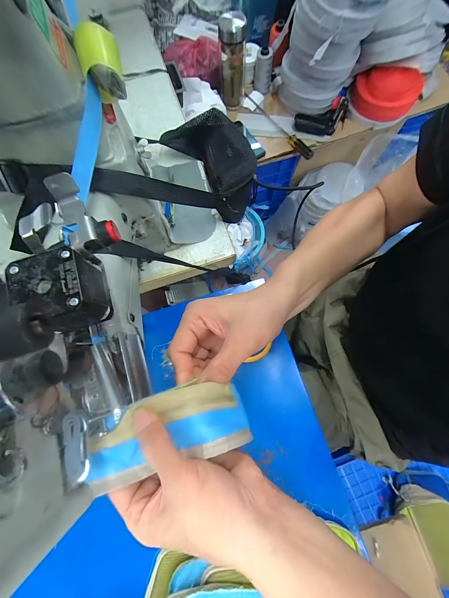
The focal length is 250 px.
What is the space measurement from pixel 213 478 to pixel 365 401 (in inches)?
14.97

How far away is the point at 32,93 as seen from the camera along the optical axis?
203 mm

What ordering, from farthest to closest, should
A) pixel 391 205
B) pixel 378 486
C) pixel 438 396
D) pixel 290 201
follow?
pixel 290 201
pixel 378 486
pixel 438 396
pixel 391 205

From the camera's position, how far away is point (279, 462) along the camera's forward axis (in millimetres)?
432

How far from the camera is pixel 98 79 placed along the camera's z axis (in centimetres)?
24.9

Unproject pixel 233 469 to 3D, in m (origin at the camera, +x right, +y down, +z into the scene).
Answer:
(0.007, 0.136, 0.197)

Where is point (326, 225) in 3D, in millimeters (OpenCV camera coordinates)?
(135, -97, 326)

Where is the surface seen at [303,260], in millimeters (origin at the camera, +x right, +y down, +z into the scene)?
(89, -43, 277)

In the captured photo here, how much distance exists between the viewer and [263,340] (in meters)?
0.226

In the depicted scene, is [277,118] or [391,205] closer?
[391,205]

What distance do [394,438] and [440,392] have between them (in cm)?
11.2

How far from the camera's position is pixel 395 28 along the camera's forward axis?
70.1 cm

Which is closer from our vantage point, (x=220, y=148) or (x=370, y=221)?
(x=370, y=221)

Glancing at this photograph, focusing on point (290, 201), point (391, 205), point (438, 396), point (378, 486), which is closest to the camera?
point (391, 205)

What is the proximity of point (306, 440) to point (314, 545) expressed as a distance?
0.296m

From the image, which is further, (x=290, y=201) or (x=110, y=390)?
(x=290, y=201)

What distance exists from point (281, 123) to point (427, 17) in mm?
484

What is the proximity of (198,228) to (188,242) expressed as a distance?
0.033 m

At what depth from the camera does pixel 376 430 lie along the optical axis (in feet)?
1.414

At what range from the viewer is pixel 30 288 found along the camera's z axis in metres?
0.143

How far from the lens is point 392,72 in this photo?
763mm

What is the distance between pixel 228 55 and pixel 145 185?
756mm

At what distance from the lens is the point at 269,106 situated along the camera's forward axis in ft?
2.818
